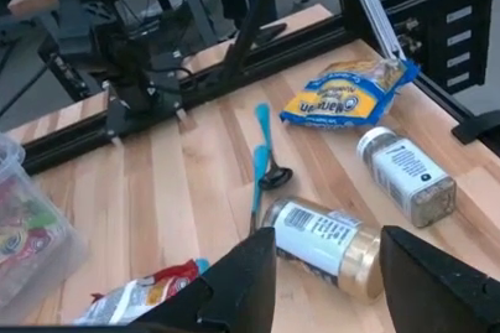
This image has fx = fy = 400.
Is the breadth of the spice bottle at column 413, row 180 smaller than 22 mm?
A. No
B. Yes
A

